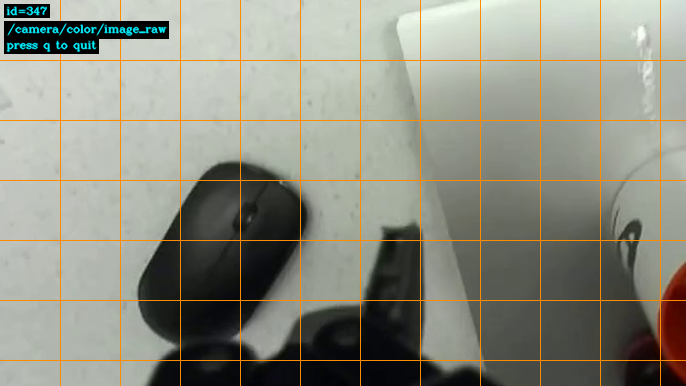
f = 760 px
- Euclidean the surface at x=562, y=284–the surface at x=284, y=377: 31.8 cm
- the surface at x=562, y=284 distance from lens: 40.8 cm
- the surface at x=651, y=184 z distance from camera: 35.1 cm
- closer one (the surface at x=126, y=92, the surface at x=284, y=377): the surface at x=284, y=377
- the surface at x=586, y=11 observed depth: 35.1 cm
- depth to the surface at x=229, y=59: 40.0 cm
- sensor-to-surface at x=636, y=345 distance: 40.0 cm
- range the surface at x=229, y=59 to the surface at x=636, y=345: 26.4 cm
